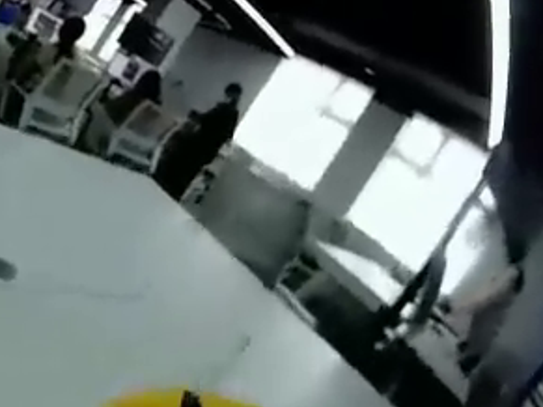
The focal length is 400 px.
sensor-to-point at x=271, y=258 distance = 158 centimeters
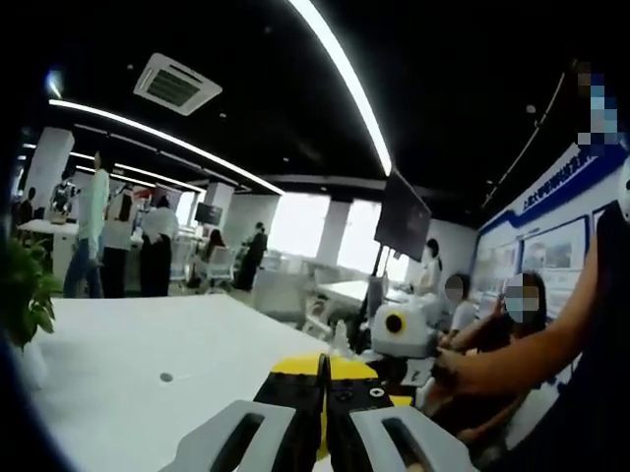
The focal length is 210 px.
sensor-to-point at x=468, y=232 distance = 354 centimeters
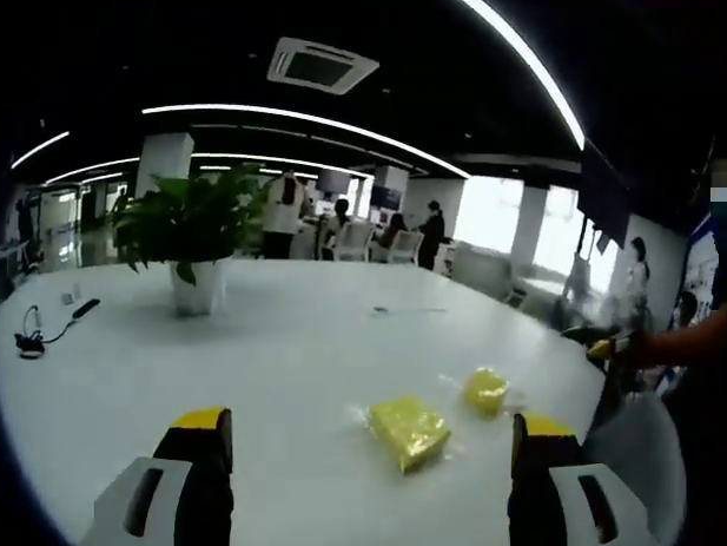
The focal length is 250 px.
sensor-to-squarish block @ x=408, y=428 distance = 24 centimeters
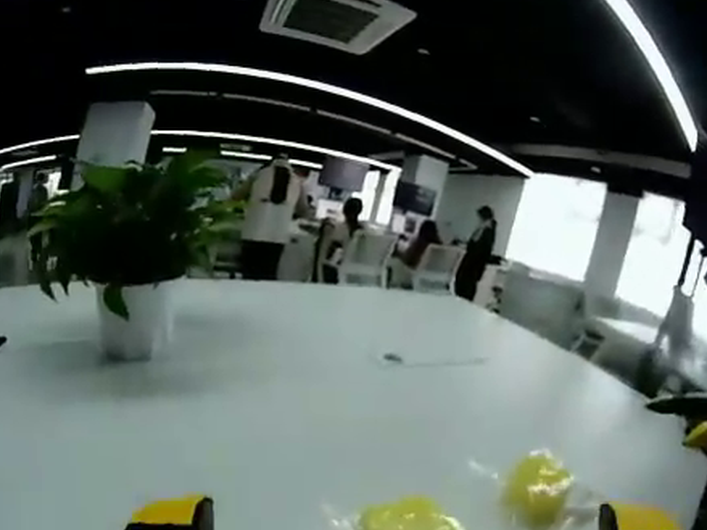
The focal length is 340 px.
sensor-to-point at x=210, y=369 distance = 47 centimeters
